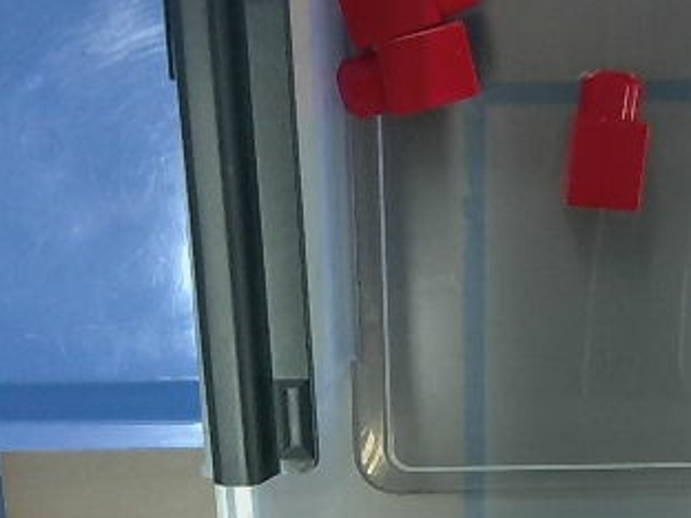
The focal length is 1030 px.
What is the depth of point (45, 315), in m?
0.487
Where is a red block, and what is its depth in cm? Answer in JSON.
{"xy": [603, 162], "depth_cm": 42.9}
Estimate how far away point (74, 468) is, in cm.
50.6
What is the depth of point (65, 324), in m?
0.488
